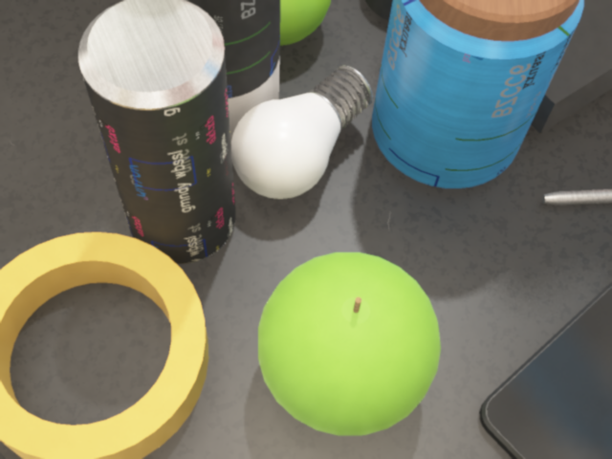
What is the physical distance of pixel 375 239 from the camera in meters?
0.424

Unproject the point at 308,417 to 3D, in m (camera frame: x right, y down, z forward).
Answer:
(0.001, 0.075, 0.338)

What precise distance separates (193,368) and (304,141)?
0.117 metres

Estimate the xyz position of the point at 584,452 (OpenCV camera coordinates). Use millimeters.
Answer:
(122, 97, 369)

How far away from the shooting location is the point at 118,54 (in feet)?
0.996

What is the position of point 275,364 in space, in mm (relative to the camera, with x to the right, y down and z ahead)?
(-12, 54, 336)

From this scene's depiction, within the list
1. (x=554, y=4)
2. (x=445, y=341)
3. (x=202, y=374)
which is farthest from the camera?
(x=445, y=341)

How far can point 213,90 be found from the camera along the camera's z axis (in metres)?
0.310

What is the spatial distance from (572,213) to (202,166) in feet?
0.665

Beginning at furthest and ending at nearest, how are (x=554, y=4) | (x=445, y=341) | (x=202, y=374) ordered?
1. (x=445, y=341)
2. (x=202, y=374)
3. (x=554, y=4)

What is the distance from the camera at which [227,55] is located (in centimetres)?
38.4

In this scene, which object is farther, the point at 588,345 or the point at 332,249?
the point at 332,249

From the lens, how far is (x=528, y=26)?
0.331 m

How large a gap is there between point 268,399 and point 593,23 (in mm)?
269

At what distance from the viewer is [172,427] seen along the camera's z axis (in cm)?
36.6

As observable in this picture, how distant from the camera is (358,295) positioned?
1.086 feet

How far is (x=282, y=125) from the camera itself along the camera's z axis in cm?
39.5

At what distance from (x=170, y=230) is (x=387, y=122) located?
0.121 metres

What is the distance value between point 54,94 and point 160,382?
18.5 centimetres

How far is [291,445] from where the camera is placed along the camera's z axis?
0.374 m

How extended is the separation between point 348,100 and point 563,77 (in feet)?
0.381

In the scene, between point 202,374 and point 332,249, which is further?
point 332,249
